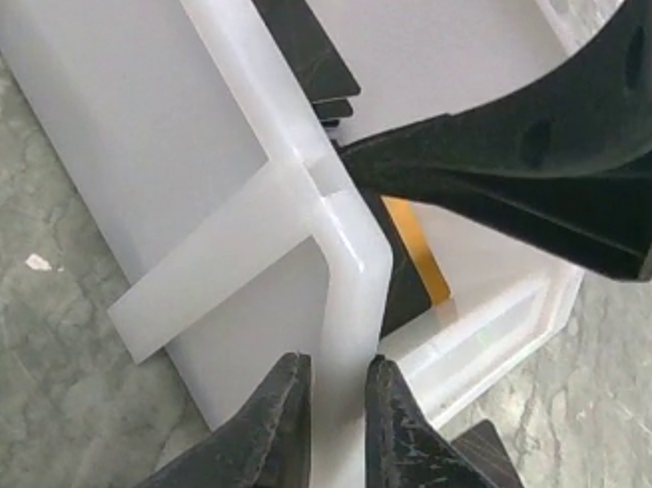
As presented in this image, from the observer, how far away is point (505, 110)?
0.14m

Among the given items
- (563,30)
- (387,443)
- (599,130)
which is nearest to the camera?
(387,443)

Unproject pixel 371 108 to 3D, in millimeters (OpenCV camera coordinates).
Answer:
(15, -42, 247)

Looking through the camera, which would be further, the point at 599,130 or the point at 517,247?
the point at 517,247

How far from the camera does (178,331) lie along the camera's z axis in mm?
169

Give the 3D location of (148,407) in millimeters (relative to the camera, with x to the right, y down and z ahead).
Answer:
(-41, 38, 181)

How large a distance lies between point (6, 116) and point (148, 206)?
0.154 feet

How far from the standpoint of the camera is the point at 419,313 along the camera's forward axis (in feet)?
0.73

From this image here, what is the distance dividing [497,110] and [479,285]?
9.8 centimetres

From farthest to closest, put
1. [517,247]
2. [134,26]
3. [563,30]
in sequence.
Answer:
[517,247] > [563,30] > [134,26]

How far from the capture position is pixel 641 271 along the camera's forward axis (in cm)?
16.2

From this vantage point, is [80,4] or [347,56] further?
[347,56]

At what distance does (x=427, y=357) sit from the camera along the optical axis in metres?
0.18

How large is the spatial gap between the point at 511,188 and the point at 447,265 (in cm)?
8.1

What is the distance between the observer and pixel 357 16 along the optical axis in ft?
0.80

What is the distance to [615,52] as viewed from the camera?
0.12 metres

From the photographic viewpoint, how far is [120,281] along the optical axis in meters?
0.19

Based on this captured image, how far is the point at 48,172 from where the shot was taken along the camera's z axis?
0.19 meters

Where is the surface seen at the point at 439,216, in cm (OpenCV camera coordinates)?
(3.6, -0.9, 24.6)

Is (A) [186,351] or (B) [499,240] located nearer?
(A) [186,351]

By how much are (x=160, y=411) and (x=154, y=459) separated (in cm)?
1.1

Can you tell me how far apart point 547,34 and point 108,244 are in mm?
128
